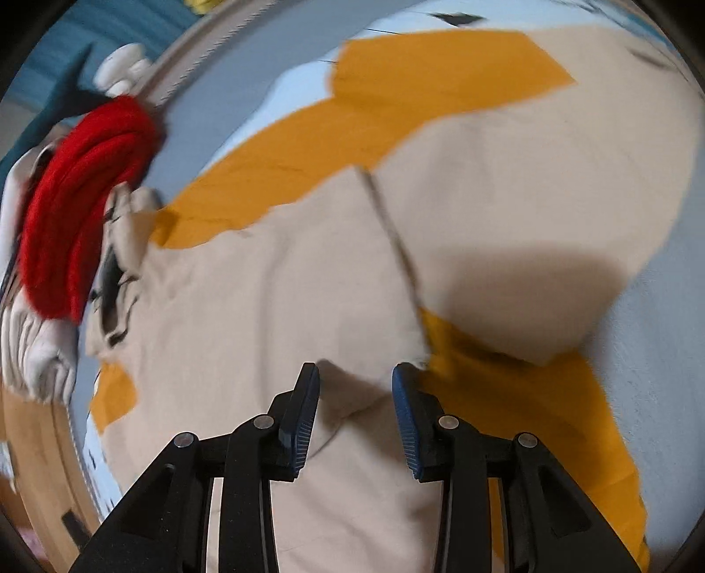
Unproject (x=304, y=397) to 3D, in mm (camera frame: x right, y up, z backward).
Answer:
(-18, -36, -95)

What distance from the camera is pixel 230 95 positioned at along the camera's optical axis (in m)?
0.290

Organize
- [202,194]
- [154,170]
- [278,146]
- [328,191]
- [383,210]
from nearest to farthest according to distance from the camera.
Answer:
1. [383,210]
2. [328,191]
3. [278,146]
4. [202,194]
5. [154,170]

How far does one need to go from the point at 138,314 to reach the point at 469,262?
0.330 m

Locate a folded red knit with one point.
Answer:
[75, 203]

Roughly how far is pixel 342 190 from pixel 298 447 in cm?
13.5

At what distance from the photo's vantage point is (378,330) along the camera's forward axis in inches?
5.04

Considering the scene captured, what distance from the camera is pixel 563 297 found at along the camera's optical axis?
84 mm

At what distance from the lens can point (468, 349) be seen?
0.110 m

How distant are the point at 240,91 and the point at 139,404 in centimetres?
42.8

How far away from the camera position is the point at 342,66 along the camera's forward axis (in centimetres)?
15.6

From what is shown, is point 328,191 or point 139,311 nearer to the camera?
point 328,191

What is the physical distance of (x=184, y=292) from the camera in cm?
20.7

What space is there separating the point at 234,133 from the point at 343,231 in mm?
222

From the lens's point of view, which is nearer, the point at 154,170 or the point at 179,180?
the point at 179,180

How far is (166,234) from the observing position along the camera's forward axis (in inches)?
8.85

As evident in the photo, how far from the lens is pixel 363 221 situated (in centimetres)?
13.9

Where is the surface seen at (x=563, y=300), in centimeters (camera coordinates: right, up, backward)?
(8.3, 0.0, -8.4)
